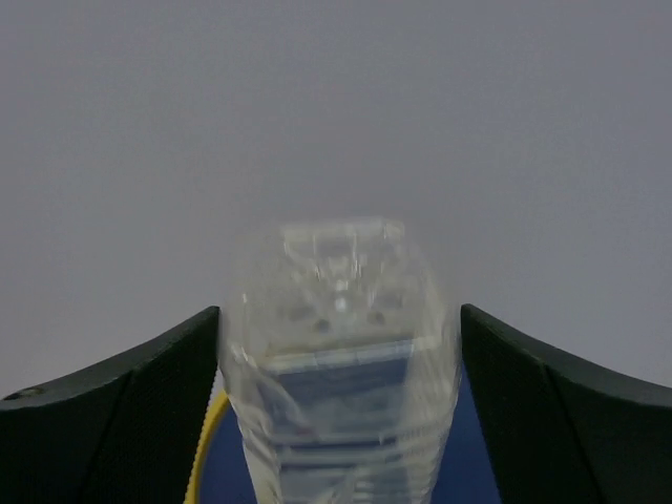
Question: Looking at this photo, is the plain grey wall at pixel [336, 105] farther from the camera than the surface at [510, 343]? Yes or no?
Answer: yes

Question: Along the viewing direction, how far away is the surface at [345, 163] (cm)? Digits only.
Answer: 32.5

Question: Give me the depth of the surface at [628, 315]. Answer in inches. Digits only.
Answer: 14.7

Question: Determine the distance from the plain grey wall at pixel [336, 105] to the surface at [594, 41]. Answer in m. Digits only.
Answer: 0.177

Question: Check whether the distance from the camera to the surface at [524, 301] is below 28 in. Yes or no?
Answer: yes

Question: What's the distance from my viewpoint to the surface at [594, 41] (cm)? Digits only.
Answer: 26.9

